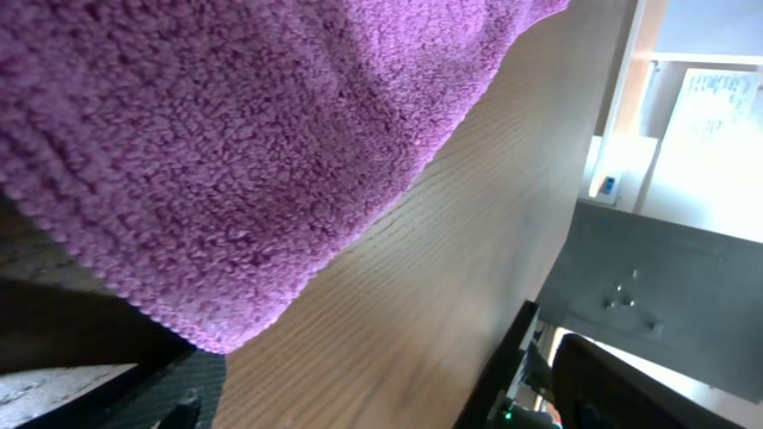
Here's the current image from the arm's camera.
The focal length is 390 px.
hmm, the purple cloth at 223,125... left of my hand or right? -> Left
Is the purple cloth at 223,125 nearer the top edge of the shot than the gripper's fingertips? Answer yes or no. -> Yes
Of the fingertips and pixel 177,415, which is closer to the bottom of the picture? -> Pixel 177,415
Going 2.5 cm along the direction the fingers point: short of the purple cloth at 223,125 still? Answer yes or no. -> No
